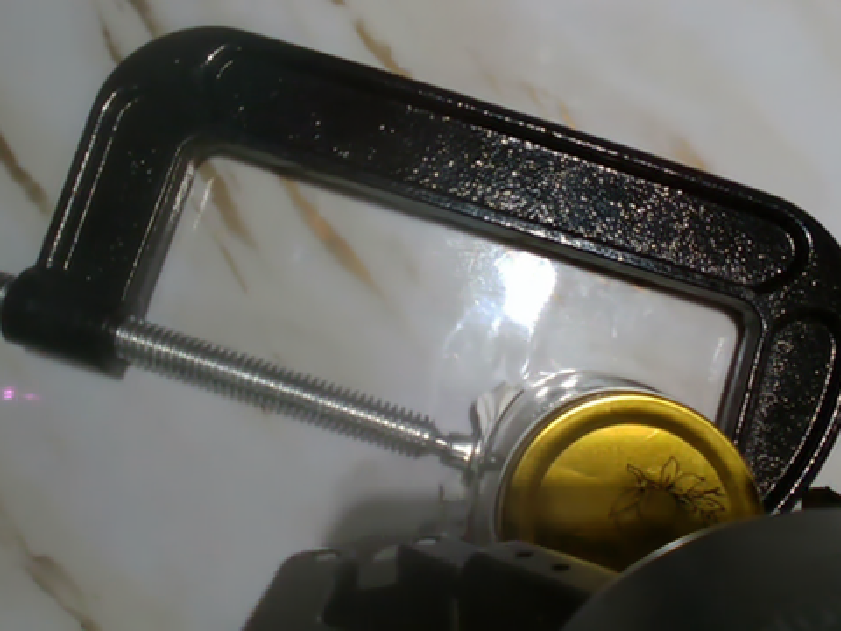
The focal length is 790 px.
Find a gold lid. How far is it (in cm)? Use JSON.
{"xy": [629, 475], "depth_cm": 21.9}
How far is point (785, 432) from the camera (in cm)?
29.3
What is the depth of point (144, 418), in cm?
29.5
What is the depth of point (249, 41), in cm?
29.6
